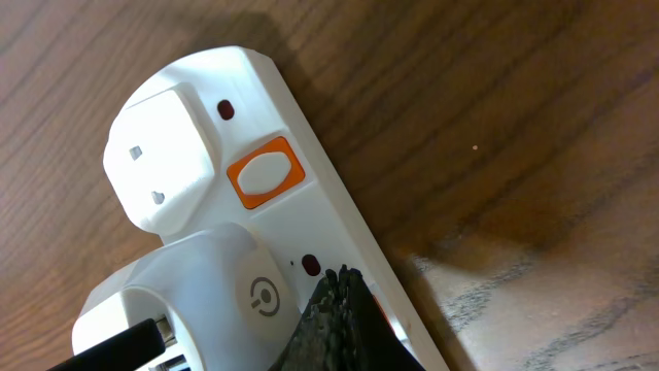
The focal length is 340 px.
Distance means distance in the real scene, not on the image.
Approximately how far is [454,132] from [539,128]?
0.073 feet

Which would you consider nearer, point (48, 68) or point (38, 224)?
point (48, 68)

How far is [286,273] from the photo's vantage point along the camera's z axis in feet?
0.333

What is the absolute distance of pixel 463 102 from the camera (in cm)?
9.9

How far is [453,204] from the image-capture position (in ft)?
0.343

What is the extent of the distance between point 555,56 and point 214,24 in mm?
117

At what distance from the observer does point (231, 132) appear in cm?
10.4

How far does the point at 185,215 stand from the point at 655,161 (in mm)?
135

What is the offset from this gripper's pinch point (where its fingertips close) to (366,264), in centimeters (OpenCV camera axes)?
(1.2, -1.1, 0.5)

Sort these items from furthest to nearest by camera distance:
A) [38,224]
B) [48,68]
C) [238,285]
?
[38,224] → [48,68] → [238,285]

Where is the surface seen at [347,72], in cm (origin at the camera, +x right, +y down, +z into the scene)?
(0.7, -3.7, 11.3)

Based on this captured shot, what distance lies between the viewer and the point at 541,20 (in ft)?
0.293

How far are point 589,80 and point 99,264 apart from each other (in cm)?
22.8

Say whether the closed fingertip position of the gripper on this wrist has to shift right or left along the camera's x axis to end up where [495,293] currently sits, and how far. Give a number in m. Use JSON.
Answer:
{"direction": "right", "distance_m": 0.053}

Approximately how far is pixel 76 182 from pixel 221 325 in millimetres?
160

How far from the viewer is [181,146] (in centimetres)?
10.7

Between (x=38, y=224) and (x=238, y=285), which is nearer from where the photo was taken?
(x=238, y=285)

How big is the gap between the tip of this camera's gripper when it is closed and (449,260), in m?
0.043

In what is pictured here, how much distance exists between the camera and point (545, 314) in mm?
98

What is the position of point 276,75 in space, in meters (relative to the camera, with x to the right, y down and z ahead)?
(-0.017, -0.038, 0.117)

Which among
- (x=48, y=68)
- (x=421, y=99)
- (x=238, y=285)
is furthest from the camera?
(x=48, y=68)

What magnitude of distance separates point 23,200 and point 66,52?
102 mm

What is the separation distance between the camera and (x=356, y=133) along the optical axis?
114mm

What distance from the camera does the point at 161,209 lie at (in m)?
0.116

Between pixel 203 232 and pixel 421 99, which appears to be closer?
pixel 203 232

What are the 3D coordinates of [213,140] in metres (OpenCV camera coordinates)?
(-0.035, -0.014, 0.105)

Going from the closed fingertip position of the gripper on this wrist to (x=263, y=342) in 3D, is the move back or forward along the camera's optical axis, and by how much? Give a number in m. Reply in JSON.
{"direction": "back", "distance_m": 0.021}
